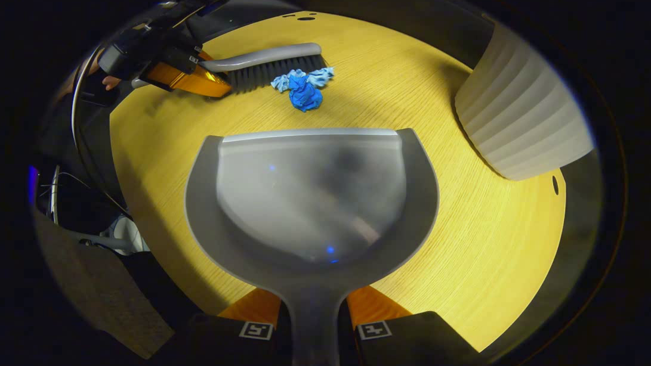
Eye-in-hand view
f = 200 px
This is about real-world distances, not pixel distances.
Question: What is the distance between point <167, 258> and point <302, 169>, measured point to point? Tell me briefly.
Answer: Just about 238 millimetres.

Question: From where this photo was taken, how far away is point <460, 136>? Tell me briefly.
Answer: It's about 253 millimetres away.

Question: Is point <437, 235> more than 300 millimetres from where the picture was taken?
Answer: no

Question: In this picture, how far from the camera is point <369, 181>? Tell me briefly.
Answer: It's about 166 millimetres away.

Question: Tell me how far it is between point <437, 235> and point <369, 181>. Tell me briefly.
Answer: Estimated: 133 millimetres.

